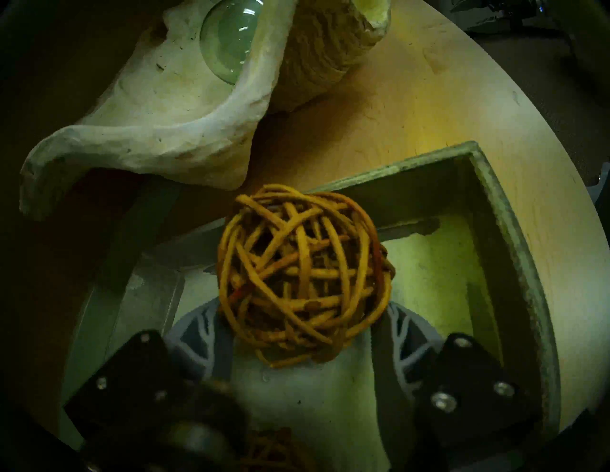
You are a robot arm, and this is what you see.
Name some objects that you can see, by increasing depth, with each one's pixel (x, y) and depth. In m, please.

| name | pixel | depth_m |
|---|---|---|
| gray tray | [457, 247] | 0.122 |
| clear glass ball | [227, 31] | 0.210 |
| white seashell | [165, 113] | 0.240 |

